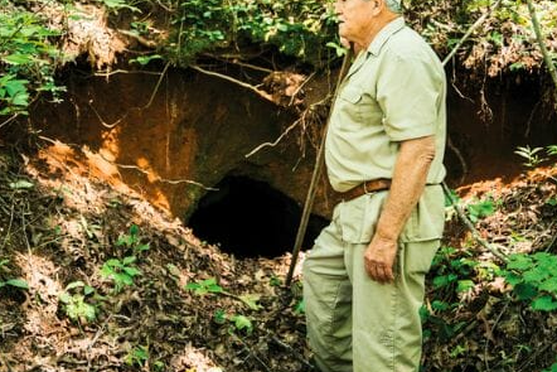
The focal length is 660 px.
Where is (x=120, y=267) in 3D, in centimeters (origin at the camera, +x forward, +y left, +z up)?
(439, 105, -53)

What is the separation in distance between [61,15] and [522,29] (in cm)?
380

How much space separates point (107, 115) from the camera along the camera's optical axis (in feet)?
19.4

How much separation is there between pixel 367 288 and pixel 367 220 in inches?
14.2

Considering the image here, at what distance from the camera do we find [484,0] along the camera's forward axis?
18.7ft

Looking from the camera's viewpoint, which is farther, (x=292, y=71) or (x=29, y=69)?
(x=292, y=71)

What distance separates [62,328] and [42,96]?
87.7 inches

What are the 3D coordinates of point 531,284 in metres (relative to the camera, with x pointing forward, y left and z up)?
(3.47, -1.28, -0.49)

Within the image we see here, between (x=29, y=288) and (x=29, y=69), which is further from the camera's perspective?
(x=29, y=69)

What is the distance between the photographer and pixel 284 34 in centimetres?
580

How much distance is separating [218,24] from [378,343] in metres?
3.34

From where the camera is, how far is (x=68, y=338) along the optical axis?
3764 millimetres

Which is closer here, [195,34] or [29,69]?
[29,69]

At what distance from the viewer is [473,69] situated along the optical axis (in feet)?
18.6

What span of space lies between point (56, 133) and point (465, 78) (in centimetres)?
356

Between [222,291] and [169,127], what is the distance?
2.13m

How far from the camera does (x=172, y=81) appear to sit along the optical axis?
6.17 meters

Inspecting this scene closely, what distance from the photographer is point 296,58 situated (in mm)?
5989

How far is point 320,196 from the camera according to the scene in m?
6.97

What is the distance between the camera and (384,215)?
3.43 metres

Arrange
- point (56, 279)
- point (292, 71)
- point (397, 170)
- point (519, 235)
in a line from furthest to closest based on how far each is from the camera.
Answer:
1. point (292, 71)
2. point (519, 235)
3. point (56, 279)
4. point (397, 170)

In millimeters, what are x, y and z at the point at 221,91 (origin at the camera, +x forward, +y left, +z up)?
(6470, 573, 942)

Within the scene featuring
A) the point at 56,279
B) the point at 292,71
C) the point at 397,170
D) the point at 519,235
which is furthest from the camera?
the point at 292,71
